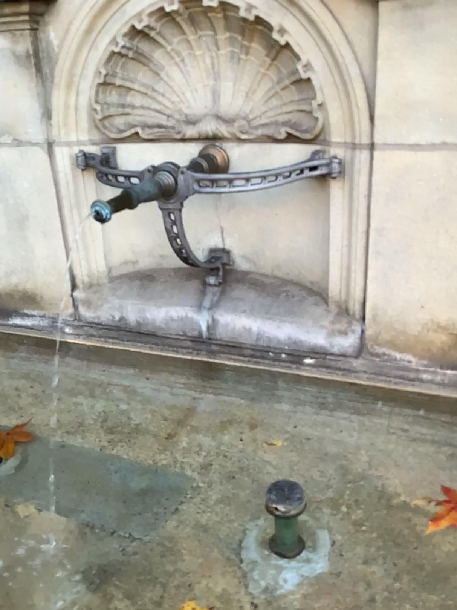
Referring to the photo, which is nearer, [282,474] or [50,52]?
[282,474]

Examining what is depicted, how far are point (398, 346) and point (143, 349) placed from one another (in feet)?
2.57

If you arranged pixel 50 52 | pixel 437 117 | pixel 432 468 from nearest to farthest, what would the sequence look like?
pixel 437 117 → pixel 432 468 → pixel 50 52

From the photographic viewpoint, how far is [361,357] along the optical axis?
1.59 m

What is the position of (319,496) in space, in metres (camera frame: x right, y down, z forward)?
(0.21, 0.44, 1.34)

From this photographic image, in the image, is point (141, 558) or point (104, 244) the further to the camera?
point (104, 244)

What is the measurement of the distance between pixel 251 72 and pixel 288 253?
49cm

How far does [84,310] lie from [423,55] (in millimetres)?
1220

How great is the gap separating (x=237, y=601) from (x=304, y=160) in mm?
1013

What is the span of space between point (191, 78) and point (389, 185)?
2.05 feet

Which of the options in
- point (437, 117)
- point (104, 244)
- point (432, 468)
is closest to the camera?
point (437, 117)

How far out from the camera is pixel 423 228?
4.59ft

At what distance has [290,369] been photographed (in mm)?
1694

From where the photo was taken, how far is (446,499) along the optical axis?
1.19m

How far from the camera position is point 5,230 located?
1909 millimetres

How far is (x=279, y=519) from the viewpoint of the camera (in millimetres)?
1175

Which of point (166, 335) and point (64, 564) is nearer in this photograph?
point (64, 564)

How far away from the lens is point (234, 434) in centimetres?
187

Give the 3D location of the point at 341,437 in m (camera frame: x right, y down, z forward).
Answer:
(0.30, 0.35, 1.57)

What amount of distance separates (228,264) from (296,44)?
2.14ft

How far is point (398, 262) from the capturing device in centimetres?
146

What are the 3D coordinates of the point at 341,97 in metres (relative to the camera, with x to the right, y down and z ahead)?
(0.27, -0.49, 1.39)

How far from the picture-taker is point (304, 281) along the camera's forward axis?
1670 mm
